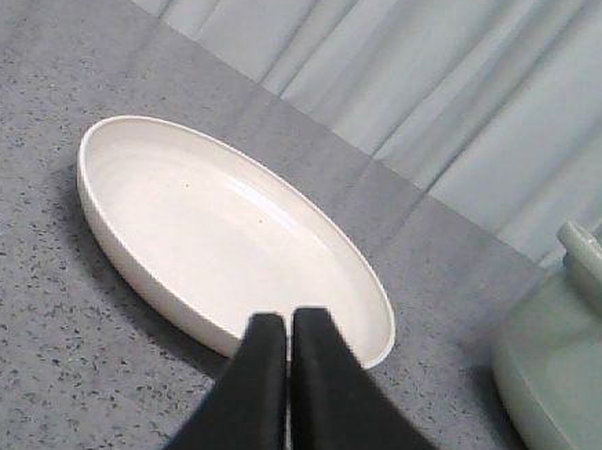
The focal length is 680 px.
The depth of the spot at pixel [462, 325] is 53.6 cm.
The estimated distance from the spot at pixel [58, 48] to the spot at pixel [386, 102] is 41.0 cm.
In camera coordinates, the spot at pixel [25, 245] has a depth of 29.5 cm.
